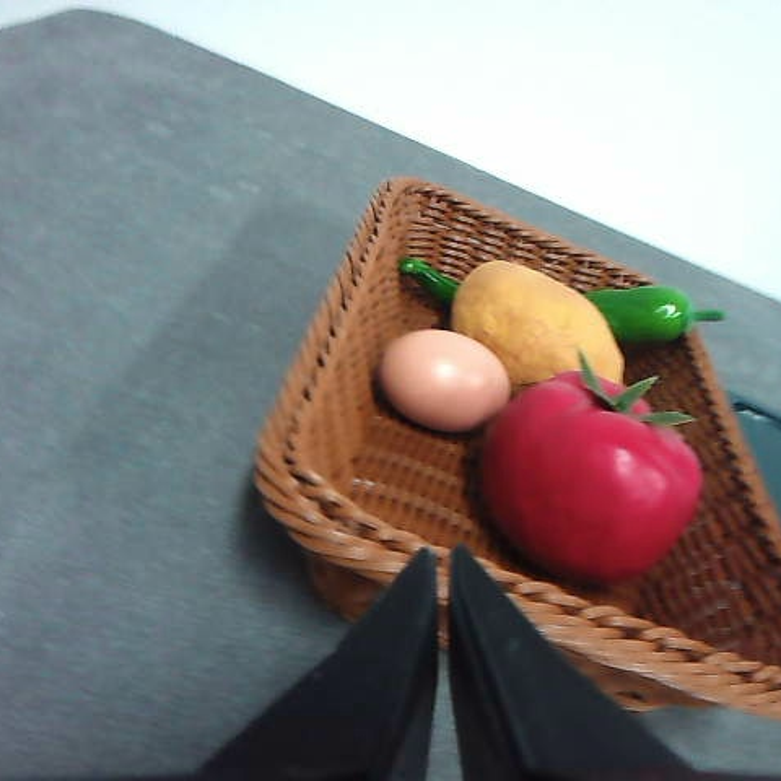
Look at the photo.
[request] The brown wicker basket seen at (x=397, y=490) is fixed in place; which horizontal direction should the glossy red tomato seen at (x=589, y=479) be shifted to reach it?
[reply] Left.
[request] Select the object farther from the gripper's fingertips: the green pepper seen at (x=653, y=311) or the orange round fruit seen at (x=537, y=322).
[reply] The green pepper.
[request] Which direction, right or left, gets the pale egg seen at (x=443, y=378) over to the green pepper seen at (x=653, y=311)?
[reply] Right.
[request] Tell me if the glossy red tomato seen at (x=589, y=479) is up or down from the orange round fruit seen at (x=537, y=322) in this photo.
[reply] Down.
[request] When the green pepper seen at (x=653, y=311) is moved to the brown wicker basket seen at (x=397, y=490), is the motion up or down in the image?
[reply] Down.
